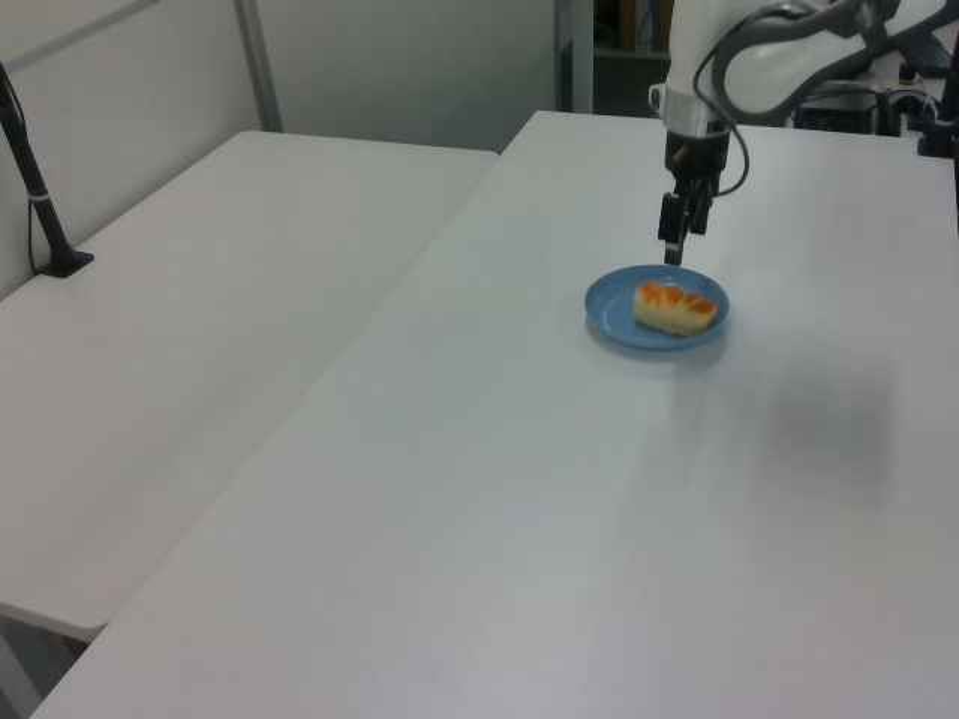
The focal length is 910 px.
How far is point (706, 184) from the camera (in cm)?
114.5
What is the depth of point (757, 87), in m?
0.910
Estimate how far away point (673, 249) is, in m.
1.144
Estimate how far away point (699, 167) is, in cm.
109.2
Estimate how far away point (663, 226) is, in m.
1.115
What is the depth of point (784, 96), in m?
0.910
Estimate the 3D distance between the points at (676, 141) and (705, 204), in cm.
13.4
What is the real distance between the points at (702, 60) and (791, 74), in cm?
14.0
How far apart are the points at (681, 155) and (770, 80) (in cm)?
19.8
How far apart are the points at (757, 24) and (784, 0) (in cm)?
7.0
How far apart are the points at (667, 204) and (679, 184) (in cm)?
3.3
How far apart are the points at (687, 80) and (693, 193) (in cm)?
14.4
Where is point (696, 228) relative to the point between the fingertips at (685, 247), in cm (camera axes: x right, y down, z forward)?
2.0, -2.9, 2.6
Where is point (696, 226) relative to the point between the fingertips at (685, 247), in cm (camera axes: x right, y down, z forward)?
2.0, -3.1, 2.5
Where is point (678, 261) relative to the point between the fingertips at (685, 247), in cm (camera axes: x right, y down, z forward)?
-1.9, 2.2, -4.2
